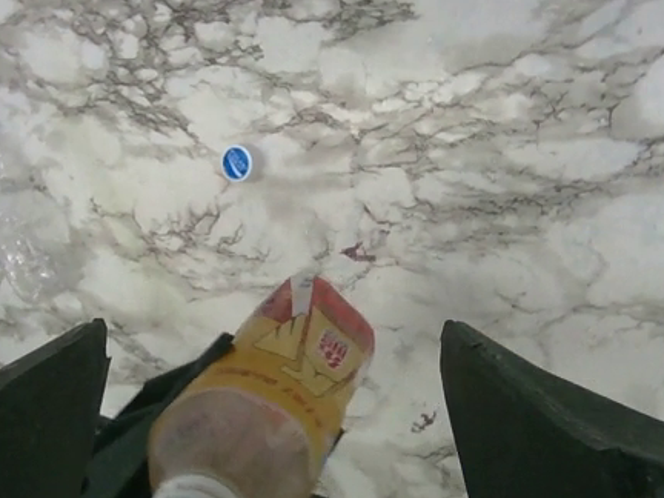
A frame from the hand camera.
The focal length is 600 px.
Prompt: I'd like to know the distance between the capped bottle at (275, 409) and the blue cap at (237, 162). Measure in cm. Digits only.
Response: 29.9

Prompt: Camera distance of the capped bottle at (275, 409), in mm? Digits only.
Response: 202

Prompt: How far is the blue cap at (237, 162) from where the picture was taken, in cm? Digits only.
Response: 46.9

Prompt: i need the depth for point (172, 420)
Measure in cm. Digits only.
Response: 20.4

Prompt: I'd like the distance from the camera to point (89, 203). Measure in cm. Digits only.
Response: 56.3

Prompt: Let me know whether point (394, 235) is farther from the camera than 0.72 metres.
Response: Nope.

